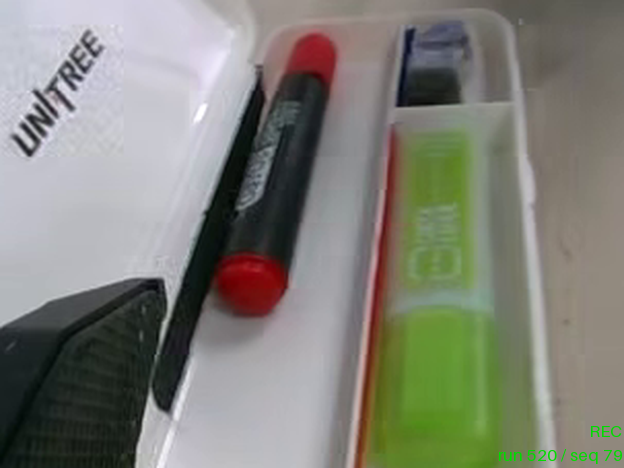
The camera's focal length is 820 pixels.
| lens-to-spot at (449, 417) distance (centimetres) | 16.4 |
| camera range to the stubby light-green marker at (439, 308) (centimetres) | 18.1 |
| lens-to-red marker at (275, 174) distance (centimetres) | 22.9 |
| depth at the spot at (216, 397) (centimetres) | 19.2 |
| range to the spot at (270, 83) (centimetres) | 28.3 |
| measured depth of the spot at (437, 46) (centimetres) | 27.4 |
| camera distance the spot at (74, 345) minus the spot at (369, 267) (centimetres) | -14.1 |
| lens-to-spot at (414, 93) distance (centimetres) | 25.6 |
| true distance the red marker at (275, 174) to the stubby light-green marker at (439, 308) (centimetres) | 7.0 |
